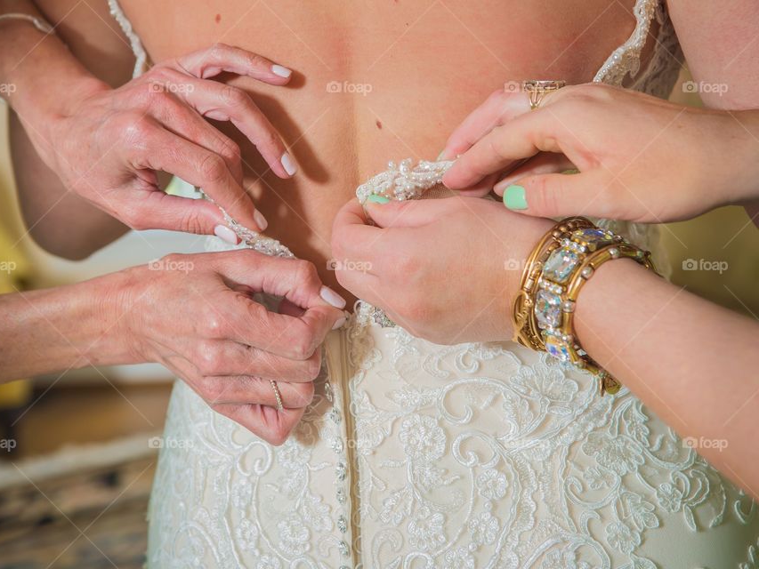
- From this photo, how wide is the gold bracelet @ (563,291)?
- About 6.3 cm
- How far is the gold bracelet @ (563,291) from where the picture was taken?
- About 53.2 cm
